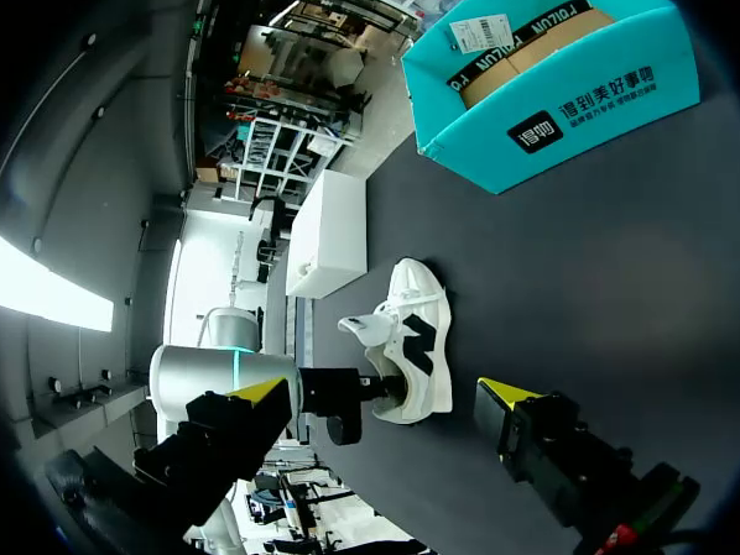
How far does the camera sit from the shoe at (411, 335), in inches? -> ~15.5 in
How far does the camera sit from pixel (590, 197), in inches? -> ~8.7 in
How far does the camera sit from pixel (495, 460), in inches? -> ~10.9 in
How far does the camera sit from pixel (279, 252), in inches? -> ~155.7 in
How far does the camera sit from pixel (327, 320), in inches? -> ~36.0 in
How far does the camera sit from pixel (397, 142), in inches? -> ~88.5 in
